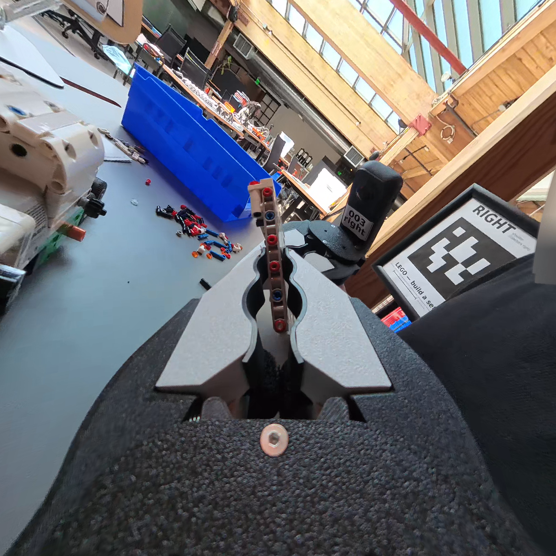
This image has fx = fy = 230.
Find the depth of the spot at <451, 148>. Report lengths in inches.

About 177.2 inches.

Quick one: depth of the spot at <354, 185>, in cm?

The spot at <354, 185> sits about 24.3 centimeters away.

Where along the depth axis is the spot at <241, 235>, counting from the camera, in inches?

18.1 inches or so.

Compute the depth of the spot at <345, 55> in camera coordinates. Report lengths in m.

That's 4.236 meters.

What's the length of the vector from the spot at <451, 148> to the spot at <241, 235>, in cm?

It's about 581.7 centimeters.

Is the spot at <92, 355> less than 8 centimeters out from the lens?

No.

